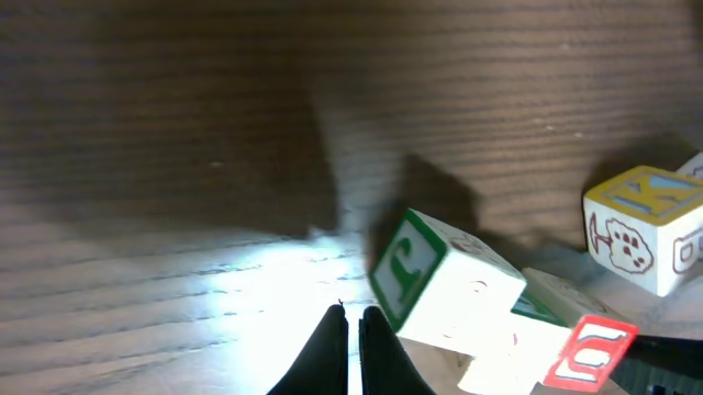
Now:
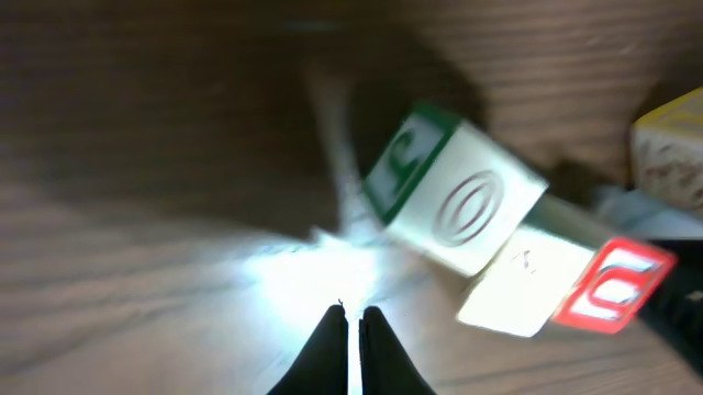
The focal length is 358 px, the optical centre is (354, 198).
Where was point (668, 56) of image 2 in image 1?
[611, 141]
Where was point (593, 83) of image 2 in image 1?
[550, 162]
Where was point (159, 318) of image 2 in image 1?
[146, 374]
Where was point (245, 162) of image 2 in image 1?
[240, 231]
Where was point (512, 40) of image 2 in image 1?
[482, 127]
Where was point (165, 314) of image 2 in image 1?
[152, 370]
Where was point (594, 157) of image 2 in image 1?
[552, 223]
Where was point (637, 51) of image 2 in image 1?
[586, 136]
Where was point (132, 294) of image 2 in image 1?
[121, 352]
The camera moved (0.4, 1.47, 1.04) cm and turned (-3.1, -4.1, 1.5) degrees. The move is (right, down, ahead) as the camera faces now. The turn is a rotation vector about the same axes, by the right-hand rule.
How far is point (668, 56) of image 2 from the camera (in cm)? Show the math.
Same point in image 1: (611, 141)
Lens distortion: small
Corrected for the turn = (611, 141) rotated by (3.1, 4.1, -1.5) degrees = (653, 110)
Shift in y = 110 - 56 = 54 px
Pixels from centre = 110 - 198 = -88 px
Depth = (focal length * move down - pixels from centre * move ahead) / shift = (358 * 1.47 - (-88) * 1.04) / 54 = (526.26 - (-91.52)) / 54 = 617.78 / 54 = 11.4 cm
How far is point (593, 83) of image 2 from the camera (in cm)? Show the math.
Same point in image 1: (550, 162)
Lens distortion: small
Corrected for the turn = (550, 162) rotated by (3.1, 4.1, -1.5) degrees = (585, 135)
Shift in y = 135 - 83 = 52 px
Pixels from centre = 135 - 198 = -63 px
Depth = (focal length * move down - pixels from centre * move ahead) / shift = (358 * 1.47 - (-63) * 1.04) / 52 = (526.26 - (-65.52)) / 52 = 591.78 / 52 = 11.4 cm
